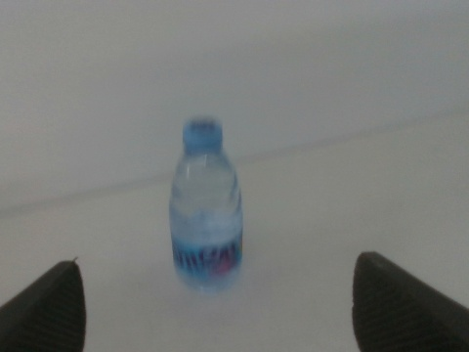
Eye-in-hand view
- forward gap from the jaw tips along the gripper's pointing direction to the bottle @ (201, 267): 23.4 centimetres
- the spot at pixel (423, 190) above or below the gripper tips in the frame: above
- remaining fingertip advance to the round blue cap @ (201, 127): 23.6 centimetres
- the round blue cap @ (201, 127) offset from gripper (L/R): left by 0.5 centimetres
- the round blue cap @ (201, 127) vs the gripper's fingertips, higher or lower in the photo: higher
